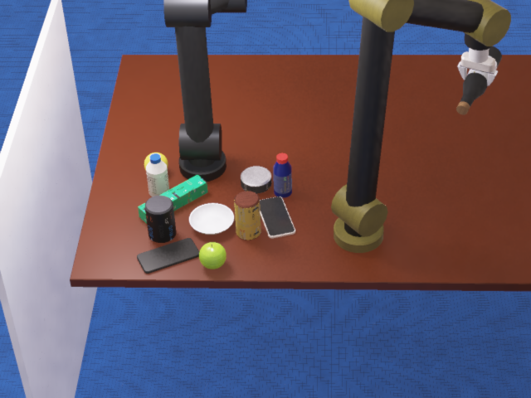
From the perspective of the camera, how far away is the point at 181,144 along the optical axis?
10.419 ft

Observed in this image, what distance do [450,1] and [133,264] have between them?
1.040 meters

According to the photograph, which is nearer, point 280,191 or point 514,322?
point 280,191

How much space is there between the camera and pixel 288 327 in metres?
4.033

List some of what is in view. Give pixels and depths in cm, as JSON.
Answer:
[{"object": "bottle", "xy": [476, 84], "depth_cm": 298.0}]

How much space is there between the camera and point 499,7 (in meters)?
2.814

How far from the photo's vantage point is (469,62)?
116.71 inches

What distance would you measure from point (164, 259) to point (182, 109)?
2.119ft

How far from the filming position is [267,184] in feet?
10.454

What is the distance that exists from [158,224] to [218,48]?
2.431 m

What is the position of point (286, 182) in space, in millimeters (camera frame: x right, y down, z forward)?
(57, -46, 3144)

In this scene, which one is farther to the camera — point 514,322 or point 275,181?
point 514,322

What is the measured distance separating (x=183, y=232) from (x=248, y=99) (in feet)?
1.993

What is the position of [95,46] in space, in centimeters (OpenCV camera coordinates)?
(-78.3, -70.3, 535.9)

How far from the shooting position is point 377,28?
261.1 cm

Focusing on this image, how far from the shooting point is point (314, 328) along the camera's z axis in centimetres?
402.4

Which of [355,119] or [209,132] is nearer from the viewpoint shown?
[355,119]

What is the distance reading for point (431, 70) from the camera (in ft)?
11.816
